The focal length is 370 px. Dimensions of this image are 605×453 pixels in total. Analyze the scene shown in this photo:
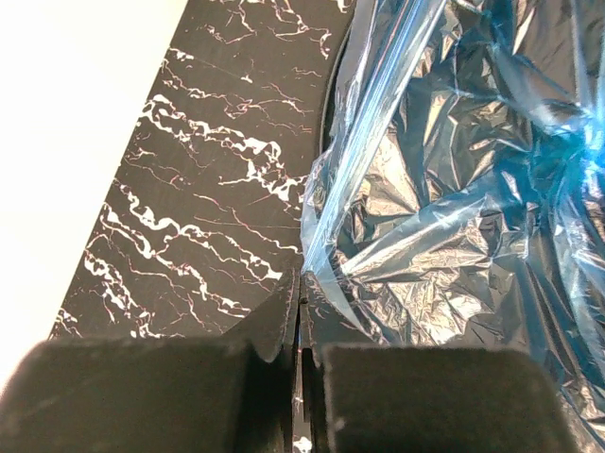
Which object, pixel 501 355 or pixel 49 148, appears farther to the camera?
pixel 49 148

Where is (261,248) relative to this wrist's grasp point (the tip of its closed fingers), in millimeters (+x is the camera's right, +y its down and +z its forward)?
(-50, 4, 302)

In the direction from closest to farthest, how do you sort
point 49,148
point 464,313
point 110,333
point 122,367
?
point 122,367
point 464,313
point 49,148
point 110,333

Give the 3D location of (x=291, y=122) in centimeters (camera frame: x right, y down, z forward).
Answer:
(-1.5, -12.9, 44.2)

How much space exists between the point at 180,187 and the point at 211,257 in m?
0.10

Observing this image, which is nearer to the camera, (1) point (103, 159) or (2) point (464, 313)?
(2) point (464, 313)

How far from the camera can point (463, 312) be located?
0.697 feet

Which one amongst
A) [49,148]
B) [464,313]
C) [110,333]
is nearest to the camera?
[464,313]

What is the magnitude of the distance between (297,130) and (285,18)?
0.14 m

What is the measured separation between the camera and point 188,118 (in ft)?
1.58

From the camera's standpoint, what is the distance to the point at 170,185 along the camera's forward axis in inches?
19.31

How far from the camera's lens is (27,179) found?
41.9 centimetres

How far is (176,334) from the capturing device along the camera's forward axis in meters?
0.49

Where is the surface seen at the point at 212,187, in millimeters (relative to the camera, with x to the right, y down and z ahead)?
(-117, -55, 472)

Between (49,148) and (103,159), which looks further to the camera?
(103,159)

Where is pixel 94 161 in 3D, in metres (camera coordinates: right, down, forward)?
(-0.278, -0.090, 0.485)

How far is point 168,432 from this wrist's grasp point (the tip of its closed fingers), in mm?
111

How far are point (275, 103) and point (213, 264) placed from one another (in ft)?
0.71

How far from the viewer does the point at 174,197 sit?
1.604 feet

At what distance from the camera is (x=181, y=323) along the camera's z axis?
0.48 meters

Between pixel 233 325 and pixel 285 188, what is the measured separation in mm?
363

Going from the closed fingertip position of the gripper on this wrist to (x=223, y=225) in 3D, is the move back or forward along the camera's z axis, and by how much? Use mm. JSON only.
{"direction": "forward", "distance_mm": 318}

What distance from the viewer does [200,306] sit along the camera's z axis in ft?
1.56

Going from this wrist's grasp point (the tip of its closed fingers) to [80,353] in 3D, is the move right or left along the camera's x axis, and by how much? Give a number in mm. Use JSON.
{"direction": "left", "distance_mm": 19}

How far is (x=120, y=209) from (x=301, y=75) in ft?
1.01

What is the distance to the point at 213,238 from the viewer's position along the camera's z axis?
471 millimetres

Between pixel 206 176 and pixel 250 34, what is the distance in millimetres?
187
